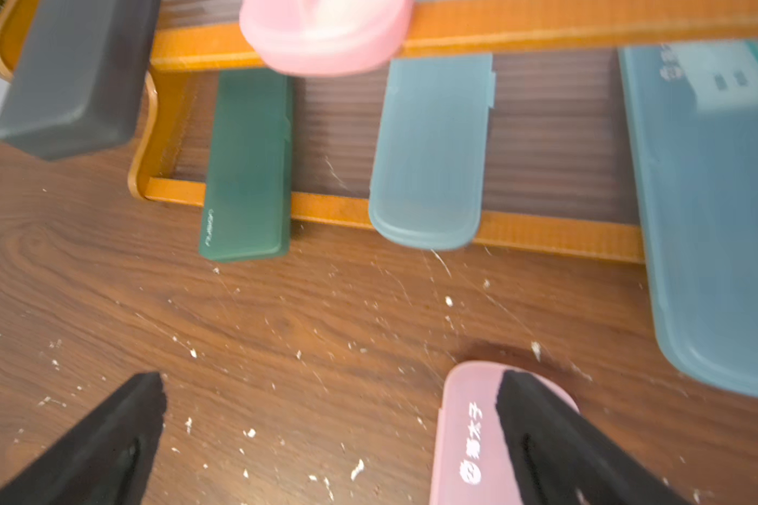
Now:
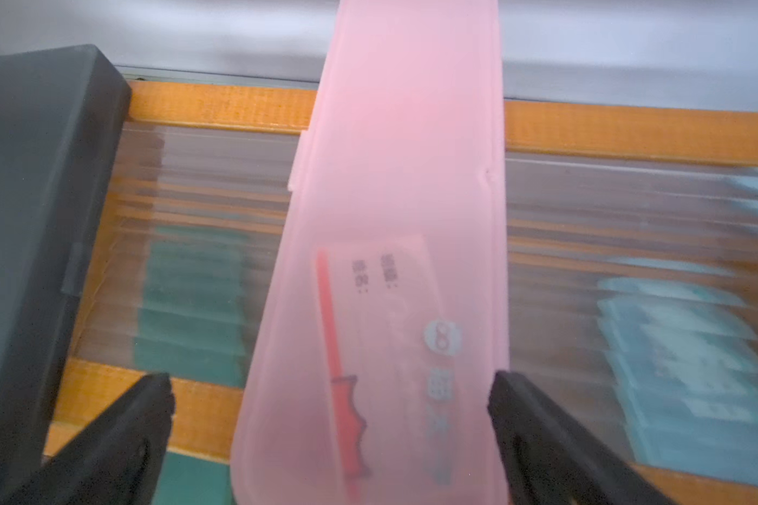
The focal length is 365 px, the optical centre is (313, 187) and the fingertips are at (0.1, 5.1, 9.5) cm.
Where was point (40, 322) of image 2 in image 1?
[137, 1]
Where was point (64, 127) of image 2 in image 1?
out of view
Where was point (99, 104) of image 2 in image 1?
out of view
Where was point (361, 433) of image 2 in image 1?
out of view
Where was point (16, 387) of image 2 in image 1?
[128, 29]
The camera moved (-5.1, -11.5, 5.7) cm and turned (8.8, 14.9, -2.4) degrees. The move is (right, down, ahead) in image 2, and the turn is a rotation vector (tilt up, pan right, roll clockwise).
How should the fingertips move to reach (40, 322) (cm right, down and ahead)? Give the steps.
In image 1: (137, 1)
Lens distortion: small
With the camera's turn undone = (137, 1) rotated by (-8.8, -14.9, 2.4) degrees = (27, 32)
Shift in y = 32 - 322 = -290 px
Pixels from centre = 32 - 187 = -155 px
Depth = (focal length * move down - pixels from centre * move ahead) / shift = (365 * (-11.5) - (-155) * 5.7) / (-290) = (-4197.5 - (-883.5)) / (-290) = -3314 / (-290) = 11.4 cm
Right of the camera ≈ -8.6 cm
Down from the camera ≈ 3.9 cm
From the fingertips = (right, down, depth) - fingertips = (-8.6, 3.9, 11.4) - (0.1, 5.1, 9.5) = (-8.7, -1.2, 1.9) cm
Is that point where the fingertips would close? no
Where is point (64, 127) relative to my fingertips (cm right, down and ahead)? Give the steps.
In image 1: out of view, so can't triangulate
Estimated depth ≈ 14.8 cm
Right of the camera ≈ -10.2 cm
Down from the camera ≈ -2.3 cm
From the fingertips = (right, down, depth) - fingertips = (-10.2, -2.3, 14.8) - (0.1, 5.1, 9.5) = (-10.3, -7.4, 5.3) cm
Is that point where the fingertips would close? no
